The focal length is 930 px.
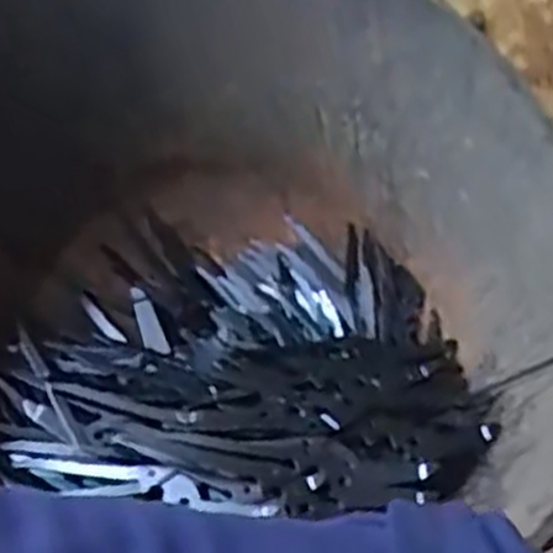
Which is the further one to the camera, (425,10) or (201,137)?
(201,137)

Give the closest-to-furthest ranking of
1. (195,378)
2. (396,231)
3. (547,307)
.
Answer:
(547,307)
(195,378)
(396,231)

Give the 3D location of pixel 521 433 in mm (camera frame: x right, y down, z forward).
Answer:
(135, 86, 512)

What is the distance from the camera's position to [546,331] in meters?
0.515

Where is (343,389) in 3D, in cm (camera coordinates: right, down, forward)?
(4.0, 6.8, 56.1)

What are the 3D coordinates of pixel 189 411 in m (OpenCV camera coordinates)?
(-0.051, 0.079, 0.548)

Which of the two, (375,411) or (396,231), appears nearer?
(375,411)

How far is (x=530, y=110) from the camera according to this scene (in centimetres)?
51.7

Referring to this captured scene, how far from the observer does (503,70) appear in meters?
0.521

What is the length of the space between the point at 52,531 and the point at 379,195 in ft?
1.607

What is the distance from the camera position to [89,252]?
694 millimetres

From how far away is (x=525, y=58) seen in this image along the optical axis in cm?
66.2

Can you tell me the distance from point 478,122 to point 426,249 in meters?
0.112

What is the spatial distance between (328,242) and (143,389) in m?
0.199

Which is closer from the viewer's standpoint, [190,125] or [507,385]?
[507,385]

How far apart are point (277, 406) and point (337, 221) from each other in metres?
0.202

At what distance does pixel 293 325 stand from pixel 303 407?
93 mm

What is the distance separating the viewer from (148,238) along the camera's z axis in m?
0.697

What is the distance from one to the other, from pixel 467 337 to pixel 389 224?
0.109 meters

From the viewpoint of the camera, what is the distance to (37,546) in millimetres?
201

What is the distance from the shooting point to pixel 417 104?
0.585 m

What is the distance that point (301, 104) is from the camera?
657 mm

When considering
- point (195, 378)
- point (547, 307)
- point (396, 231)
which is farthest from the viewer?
point (396, 231)
